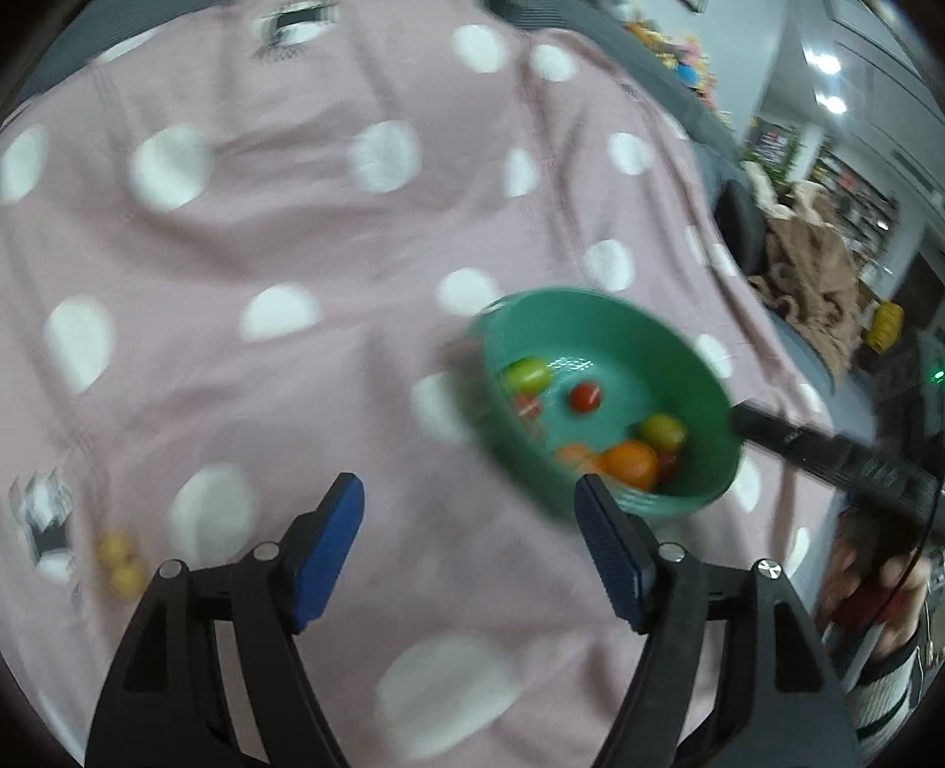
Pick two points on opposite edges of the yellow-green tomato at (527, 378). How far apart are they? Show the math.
Physical size ~ 3.0 cm
Endpoints: (527, 357), (527, 394)
Apparent size = 394 - 357 = 37 px
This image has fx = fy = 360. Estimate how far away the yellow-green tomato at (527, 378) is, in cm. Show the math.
Depth = focal length * physical size / apparent size = 360 * 3.0 / 37 = 29.2 cm
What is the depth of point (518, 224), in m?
0.43
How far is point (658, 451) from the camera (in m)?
0.27
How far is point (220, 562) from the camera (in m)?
0.17
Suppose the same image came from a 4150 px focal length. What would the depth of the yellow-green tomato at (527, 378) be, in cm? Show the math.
Depth = focal length * physical size / apparent size = 4150 * 3.0 / 37 = 336.5 cm
